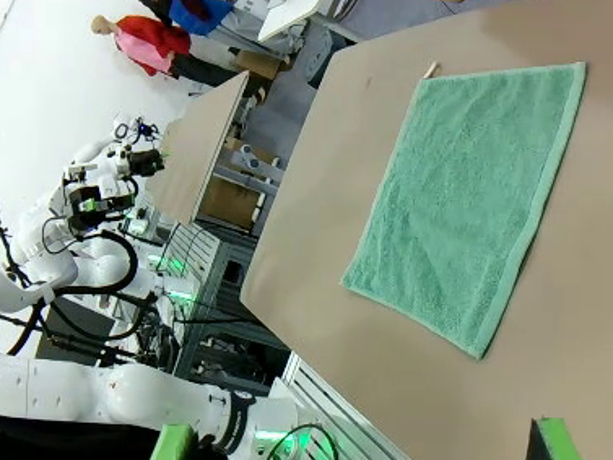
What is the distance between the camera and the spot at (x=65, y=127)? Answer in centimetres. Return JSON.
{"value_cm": 525.2}
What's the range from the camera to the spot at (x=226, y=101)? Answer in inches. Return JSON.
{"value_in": 88.0}
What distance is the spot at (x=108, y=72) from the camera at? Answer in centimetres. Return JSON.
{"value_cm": 538.0}
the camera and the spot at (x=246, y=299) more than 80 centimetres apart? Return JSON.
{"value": true}
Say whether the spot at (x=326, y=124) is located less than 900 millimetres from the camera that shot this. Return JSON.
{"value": false}
